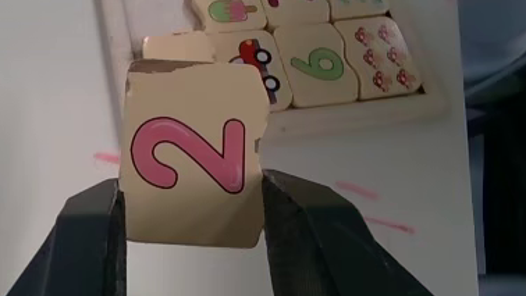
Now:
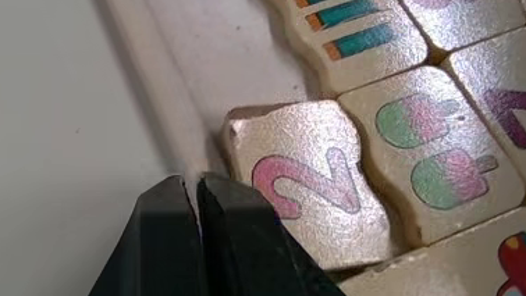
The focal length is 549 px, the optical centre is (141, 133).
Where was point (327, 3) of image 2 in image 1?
out of view
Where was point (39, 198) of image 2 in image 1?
out of view
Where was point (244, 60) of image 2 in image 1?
out of view
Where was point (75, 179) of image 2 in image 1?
out of view
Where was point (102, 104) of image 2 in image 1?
out of view
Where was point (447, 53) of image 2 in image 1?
out of view
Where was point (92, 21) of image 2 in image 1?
out of view
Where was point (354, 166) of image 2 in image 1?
out of view
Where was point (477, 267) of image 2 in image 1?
[227, 47]
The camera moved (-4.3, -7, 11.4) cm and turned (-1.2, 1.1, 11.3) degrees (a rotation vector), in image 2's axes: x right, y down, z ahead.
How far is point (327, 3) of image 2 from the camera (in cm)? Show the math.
Same point in image 1: out of view, so can't triangulate
Depth by eye: about 13.0 cm
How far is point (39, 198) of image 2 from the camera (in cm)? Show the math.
Same point in image 1: out of view, so can't triangulate
Depth by eye: about 11.3 cm
